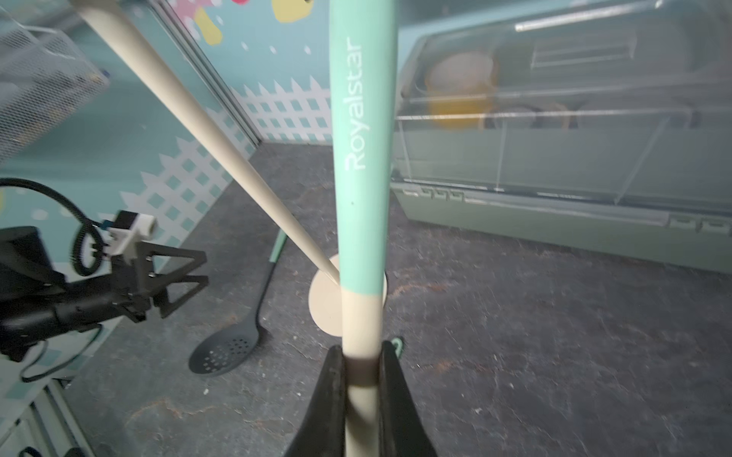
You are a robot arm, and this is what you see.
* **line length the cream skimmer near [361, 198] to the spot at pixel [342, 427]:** 5.5 centimetres.
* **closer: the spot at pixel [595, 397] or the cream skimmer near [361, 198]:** The cream skimmer near [361, 198].
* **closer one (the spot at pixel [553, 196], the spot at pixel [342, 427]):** The spot at pixel [342, 427].
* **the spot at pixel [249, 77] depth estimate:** 68.6 centimetres.
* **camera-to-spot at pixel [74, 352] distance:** 56.0 centimetres.
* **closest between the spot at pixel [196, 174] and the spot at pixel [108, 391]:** The spot at pixel [108, 391].
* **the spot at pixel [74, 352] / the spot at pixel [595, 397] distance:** 93.0 centimetres.
